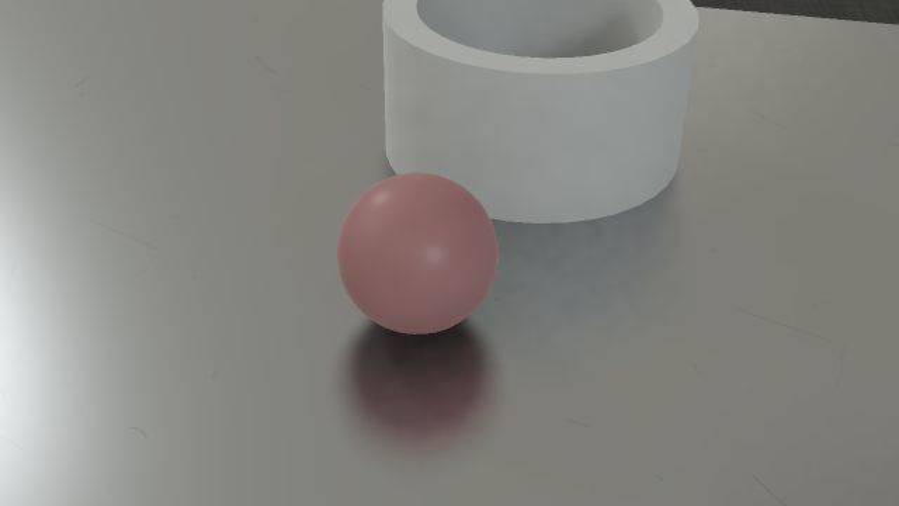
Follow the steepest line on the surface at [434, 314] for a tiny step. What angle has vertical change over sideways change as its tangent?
76 deg.

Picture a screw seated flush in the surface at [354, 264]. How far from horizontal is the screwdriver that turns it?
14 deg.

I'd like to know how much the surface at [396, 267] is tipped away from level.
65 deg.

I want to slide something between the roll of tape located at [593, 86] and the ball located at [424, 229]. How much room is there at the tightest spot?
1.3 inches.

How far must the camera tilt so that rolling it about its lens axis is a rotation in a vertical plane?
34 deg.

